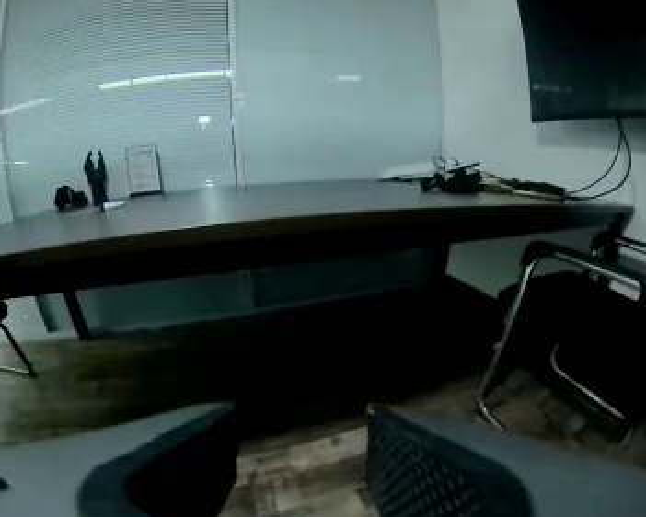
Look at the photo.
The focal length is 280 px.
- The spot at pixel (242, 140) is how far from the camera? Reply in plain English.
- About 1.34 metres from the camera.
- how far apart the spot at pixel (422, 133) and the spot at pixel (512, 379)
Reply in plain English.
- Close to 1.46 metres.
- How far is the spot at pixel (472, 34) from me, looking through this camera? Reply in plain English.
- 1.29 metres, roughly.
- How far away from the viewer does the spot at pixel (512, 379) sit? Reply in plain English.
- Its depth is about 1.04 metres.
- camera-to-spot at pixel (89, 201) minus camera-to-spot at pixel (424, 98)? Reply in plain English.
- Just about -0.47 metres.
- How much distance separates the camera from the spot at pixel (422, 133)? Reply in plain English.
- About 1.66 metres.
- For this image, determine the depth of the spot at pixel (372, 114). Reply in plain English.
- Roughly 1.53 metres.
